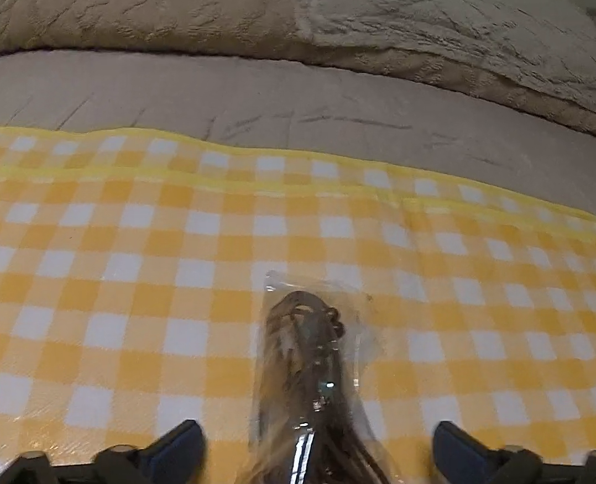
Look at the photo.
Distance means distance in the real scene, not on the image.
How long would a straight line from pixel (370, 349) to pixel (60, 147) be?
10.0 in
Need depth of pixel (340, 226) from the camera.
9.7 in
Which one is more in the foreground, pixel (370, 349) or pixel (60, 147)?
pixel (370, 349)
